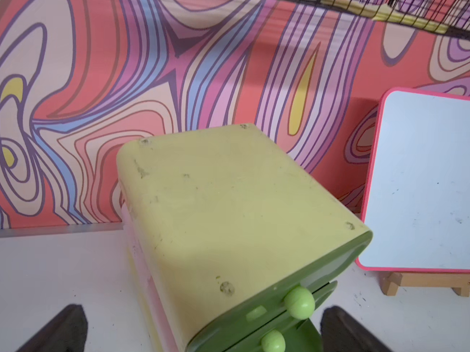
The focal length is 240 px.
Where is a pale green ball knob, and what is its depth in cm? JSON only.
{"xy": [300, 304], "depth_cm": 18.8}
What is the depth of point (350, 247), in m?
0.21
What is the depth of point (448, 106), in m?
0.38
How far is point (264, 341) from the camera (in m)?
0.23
